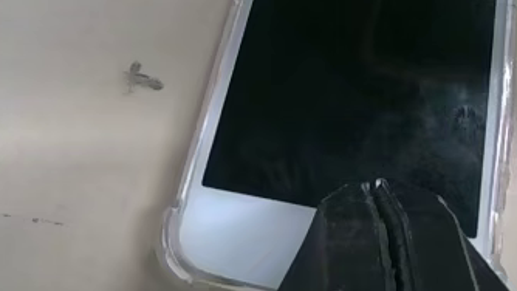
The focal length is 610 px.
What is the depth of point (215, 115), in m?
0.114
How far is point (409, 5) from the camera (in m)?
0.123
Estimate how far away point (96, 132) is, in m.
0.115
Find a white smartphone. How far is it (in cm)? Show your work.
Position in the image: (367, 51)
Edges: (224, 35), (508, 91)
Size in the image = √((508 − 224)² + (91 − 35)²) = 289 px
Real size ≈ 5.7 cm
Distance = focal length × real size ÷ size in the image = 610 × 5.7 ÷ 289 = 12.0 cm
